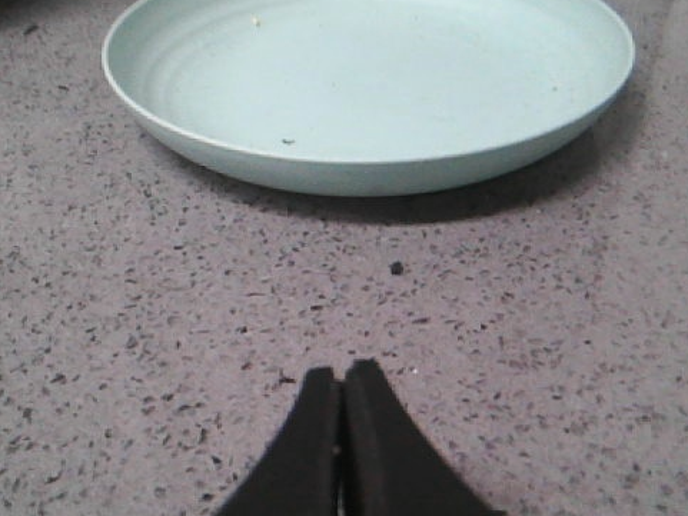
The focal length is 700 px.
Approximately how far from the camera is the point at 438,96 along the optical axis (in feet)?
0.910

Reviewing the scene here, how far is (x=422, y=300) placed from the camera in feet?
0.635

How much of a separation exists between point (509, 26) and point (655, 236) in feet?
0.471

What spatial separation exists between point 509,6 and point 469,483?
241mm

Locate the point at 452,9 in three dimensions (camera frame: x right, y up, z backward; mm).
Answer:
(52, 120, -334)

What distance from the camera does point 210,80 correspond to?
0.291m

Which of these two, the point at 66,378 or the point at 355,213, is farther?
the point at 355,213

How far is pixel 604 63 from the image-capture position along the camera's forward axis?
26.6 centimetres

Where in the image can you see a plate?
[371, 63]

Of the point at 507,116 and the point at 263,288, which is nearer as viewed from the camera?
the point at 263,288

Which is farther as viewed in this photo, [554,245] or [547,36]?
[547,36]

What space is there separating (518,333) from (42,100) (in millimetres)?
217

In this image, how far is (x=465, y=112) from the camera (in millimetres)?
267

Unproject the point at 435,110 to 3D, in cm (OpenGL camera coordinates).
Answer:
(3.5, 5.7, -26.8)

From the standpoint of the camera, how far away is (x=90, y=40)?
1.099 ft

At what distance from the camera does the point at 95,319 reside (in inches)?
7.50

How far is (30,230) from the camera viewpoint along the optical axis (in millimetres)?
221

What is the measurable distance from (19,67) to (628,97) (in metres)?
0.263
